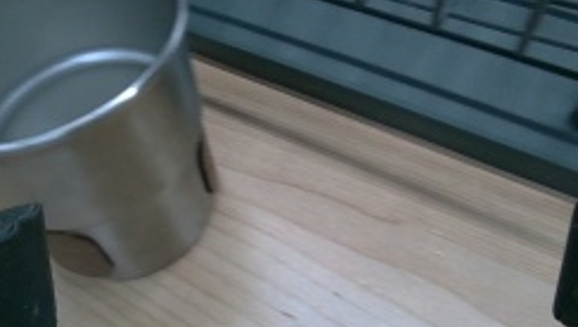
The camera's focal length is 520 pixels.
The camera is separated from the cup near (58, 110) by 16 cm.
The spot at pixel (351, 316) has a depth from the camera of 16 cm.
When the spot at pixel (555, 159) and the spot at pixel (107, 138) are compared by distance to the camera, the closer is the spot at pixel (107, 138).
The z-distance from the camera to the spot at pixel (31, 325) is 8 cm.
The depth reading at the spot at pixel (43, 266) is 8 cm.
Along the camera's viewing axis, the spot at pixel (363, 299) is 17 cm out.
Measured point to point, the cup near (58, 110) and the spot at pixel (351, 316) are 12 cm apart.
